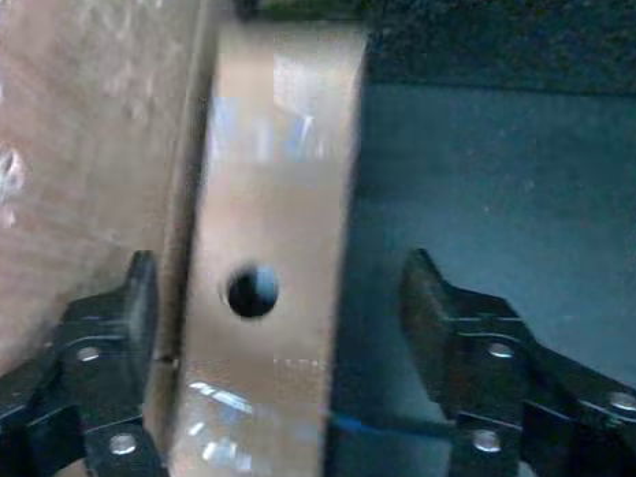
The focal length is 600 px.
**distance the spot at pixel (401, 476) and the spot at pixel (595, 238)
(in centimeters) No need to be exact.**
The vector from the spot at pixel (401, 476) to the spot at pixel (595, 238) has a length of 13 cm.

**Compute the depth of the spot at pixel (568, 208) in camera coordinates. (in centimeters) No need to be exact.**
The photo places the spot at pixel (568, 208) at a depth of 26 cm.

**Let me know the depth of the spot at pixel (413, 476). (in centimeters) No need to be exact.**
The camera is separated from the spot at pixel (413, 476) by 26 cm.

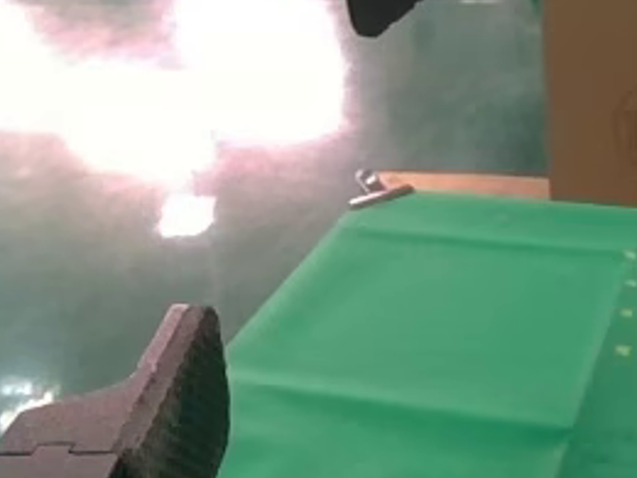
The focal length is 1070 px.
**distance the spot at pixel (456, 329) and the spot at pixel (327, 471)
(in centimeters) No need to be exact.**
The vector from the spot at pixel (456, 329) to the spot at pixel (327, 471) has a length of 19 cm.

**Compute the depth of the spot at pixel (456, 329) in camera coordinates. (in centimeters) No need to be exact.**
The photo places the spot at pixel (456, 329) at a depth of 89 cm.

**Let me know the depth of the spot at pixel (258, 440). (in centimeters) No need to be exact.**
The camera is separated from the spot at pixel (258, 440) by 81 cm.

